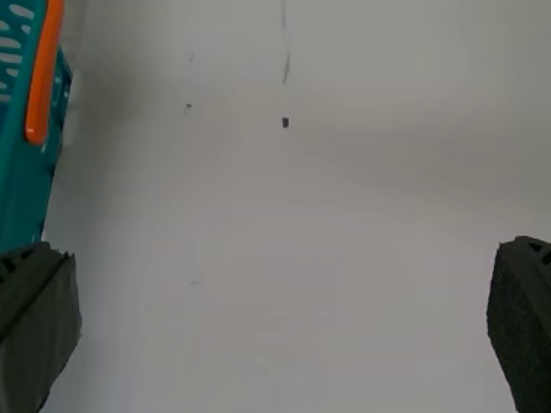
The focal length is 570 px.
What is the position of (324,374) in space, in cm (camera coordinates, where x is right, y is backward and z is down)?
(2.6, -30.3, 8.9)

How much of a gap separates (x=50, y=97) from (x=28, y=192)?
5.0 centimetres

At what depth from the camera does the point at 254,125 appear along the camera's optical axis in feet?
1.12

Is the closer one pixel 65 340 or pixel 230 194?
pixel 65 340

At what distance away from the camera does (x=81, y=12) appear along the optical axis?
1.227ft

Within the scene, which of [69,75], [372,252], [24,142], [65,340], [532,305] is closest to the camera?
[532,305]

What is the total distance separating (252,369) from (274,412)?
0.080ft

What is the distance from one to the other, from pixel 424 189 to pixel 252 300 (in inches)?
4.65

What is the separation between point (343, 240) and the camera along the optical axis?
1.059ft

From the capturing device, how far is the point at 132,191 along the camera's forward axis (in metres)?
0.33

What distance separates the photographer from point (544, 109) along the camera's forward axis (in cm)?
34.4

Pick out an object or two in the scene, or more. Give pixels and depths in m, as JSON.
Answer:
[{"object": "basket", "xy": [30, 157], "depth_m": 0.290}]

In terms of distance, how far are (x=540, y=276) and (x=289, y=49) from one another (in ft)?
0.93

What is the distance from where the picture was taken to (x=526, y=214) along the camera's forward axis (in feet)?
1.07

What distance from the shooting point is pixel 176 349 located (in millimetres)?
308

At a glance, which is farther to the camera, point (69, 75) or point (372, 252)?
point (69, 75)

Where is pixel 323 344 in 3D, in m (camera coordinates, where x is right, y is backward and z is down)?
(0.026, -0.307, 0.075)

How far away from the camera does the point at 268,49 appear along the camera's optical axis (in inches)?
14.07
